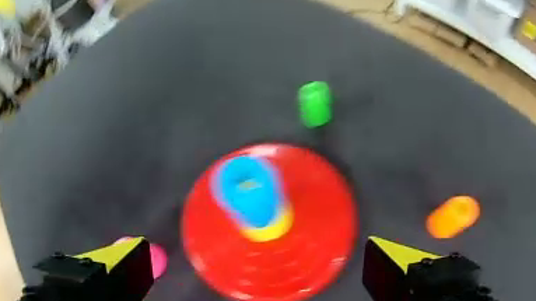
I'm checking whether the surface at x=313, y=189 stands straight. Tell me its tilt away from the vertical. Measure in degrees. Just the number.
87
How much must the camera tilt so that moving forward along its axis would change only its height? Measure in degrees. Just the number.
29
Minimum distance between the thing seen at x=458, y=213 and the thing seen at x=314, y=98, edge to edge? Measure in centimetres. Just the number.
16.0
